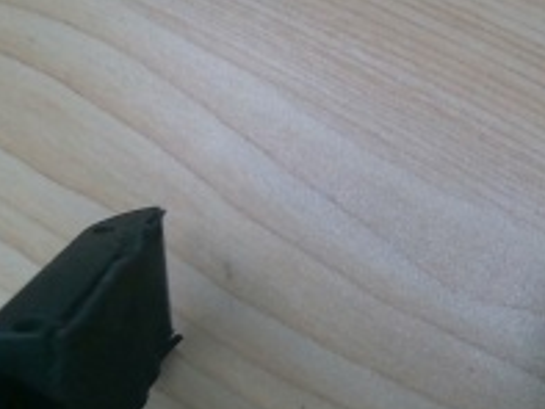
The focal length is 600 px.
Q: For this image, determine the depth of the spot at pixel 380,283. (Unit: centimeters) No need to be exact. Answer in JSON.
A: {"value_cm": 11}
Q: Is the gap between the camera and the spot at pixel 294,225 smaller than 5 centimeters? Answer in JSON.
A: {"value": false}
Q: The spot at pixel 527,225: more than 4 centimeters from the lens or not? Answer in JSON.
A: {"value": true}
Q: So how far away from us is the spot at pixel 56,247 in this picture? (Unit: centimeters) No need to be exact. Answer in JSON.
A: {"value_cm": 12}
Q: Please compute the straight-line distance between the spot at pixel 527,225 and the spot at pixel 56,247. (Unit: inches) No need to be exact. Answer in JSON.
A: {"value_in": 3}
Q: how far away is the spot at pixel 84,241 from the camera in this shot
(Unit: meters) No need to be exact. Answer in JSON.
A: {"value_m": 0.08}
